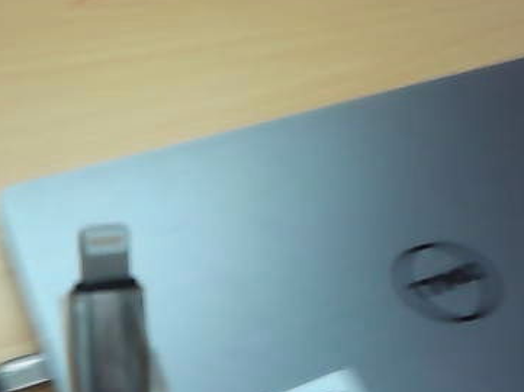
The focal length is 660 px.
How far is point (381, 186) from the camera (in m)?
0.307
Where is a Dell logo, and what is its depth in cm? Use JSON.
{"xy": [441, 278], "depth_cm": 27.7}
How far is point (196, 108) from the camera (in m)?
0.360
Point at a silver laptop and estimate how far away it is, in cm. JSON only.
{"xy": [434, 237], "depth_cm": 29.1}
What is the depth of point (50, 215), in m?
0.275
